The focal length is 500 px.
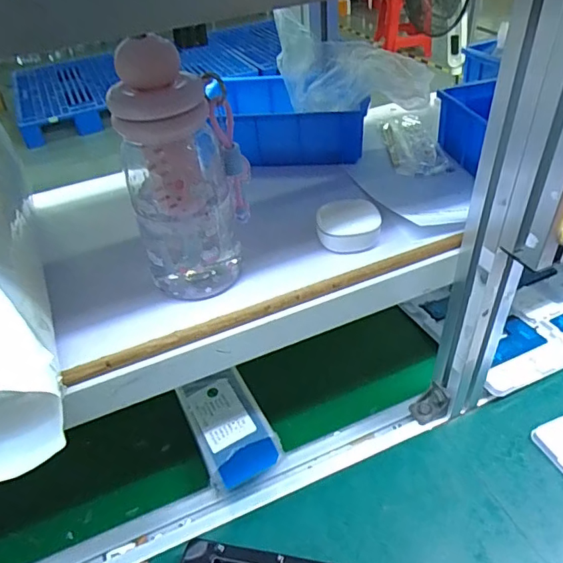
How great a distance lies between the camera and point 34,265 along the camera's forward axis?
42.0 centimetres

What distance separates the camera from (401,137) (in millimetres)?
618

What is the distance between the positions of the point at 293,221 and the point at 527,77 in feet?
0.790

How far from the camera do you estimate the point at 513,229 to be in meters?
0.392

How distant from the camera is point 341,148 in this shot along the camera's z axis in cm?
57.4

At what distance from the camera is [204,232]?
1.254 feet

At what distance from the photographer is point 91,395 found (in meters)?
0.375

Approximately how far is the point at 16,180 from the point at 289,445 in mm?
396

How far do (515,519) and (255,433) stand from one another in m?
0.269

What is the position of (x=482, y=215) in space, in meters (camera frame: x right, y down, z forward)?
(0.169, -0.055, 0.418)

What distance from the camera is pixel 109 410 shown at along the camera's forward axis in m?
0.399

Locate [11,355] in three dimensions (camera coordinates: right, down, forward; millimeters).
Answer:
(-220, 60, 405)

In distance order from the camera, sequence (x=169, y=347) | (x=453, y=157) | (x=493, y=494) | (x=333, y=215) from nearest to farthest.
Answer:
(x=169, y=347), (x=333, y=215), (x=493, y=494), (x=453, y=157)

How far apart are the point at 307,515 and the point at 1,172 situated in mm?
438

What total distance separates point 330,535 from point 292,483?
6.7 centimetres

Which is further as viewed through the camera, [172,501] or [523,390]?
[523,390]

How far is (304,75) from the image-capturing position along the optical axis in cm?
61.4

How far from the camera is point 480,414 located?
0.577 meters

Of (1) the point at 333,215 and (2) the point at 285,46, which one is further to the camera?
(2) the point at 285,46

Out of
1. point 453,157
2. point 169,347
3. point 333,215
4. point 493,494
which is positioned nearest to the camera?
point 169,347

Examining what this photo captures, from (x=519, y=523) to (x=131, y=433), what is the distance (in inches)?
16.37

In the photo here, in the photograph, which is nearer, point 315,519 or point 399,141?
point 315,519

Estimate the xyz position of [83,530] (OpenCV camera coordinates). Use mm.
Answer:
(-201, 253, 505)
